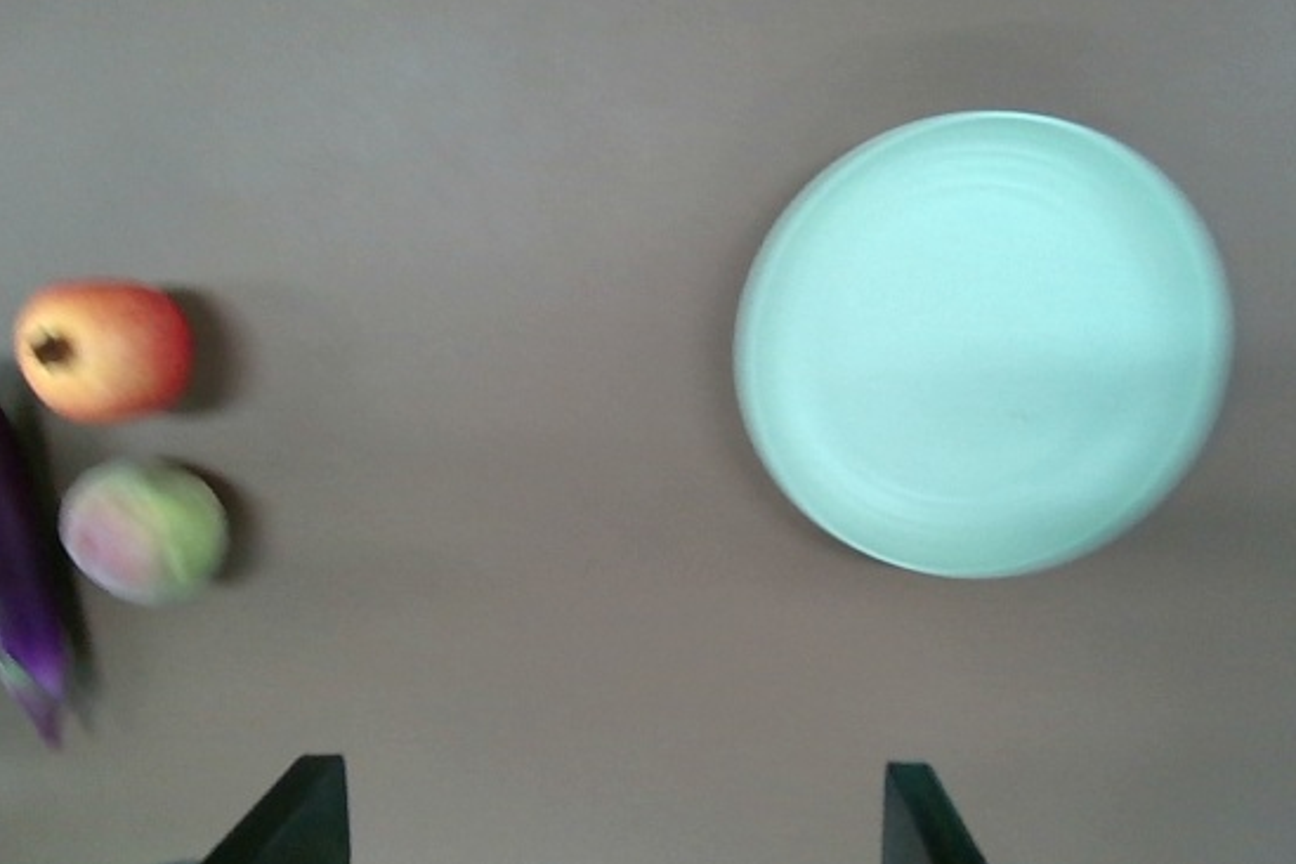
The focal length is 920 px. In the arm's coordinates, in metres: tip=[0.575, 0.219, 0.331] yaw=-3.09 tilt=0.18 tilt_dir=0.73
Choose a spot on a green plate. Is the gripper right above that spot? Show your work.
Green plate: at (985, 334)
Spot straight below the gripper: (744, 421)
Offset right in the image ≈ 0.120 m
Offset up in the image ≈ 0.048 m
Image right, in the arm's axes = (cos(yaw), sin(yaw)) = (cos(-3.09), sin(-3.09)) = (-0.999, -0.052)
Image up, in the arm's axes = (-sin(yaw), cos(yaw)) = (0.052, -0.999)
Move = offset right × image right + offset up × image up = 0.120 × (-0.999, -0.052) + 0.048 × (0.052, -0.999) = (-0.117, -0.054) m
Target = tip + move = (0.575, 0.219) + (-0.117, -0.054) = (0.458, 0.165) m
Distance to move = √((-0.117)² + (-0.054)²) = 0.129 m
Lined up (within 0.02 m)? 0.129 ≥ 0.02, so no
